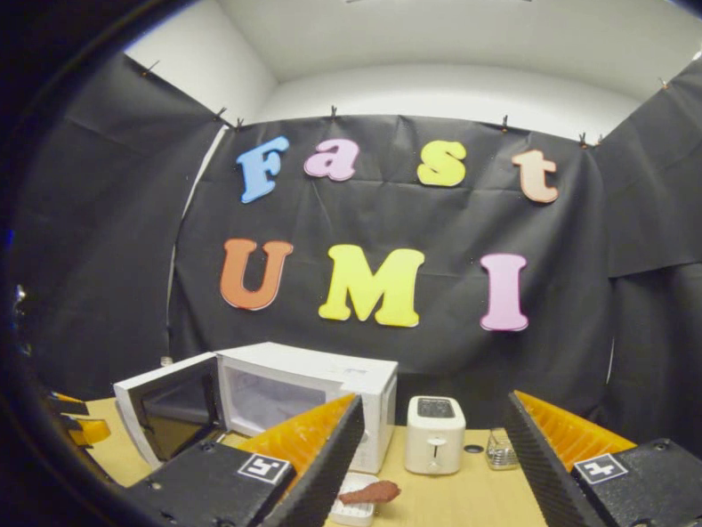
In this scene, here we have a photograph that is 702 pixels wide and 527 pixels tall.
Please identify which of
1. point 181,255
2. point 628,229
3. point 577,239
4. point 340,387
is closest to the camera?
point 340,387

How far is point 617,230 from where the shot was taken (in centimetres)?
73.1

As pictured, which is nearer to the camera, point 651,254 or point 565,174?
point 651,254

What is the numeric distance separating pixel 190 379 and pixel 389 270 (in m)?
0.755

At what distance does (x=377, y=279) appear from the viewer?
1.013 meters

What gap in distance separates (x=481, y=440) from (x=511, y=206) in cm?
94.7

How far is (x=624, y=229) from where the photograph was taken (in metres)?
0.691

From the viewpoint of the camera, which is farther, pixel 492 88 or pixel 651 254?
pixel 492 88

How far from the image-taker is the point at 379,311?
98.0cm

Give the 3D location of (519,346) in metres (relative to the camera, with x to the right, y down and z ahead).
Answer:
(0.564, 0.324, 0.817)

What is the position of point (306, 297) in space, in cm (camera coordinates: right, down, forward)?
(-16.8, 13.9, 104.9)

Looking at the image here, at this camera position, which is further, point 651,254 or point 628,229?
point 628,229

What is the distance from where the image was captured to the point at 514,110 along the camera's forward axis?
1.226 meters

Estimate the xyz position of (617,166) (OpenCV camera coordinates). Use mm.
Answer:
(1031, -502, 728)

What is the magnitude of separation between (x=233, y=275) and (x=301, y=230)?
1.114 feet

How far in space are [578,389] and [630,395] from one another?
214 mm

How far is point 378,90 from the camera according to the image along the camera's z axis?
5.084ft

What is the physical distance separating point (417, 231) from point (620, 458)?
1.025 m

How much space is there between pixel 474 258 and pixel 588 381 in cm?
69.0

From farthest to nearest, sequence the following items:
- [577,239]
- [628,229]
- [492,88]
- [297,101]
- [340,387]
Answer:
[297,101] → [492,88] → [577,239] → [628,229] → [340,387]

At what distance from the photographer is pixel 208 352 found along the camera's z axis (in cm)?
63.7

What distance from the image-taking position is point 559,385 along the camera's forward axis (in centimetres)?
71.7

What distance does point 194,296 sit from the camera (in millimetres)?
1066
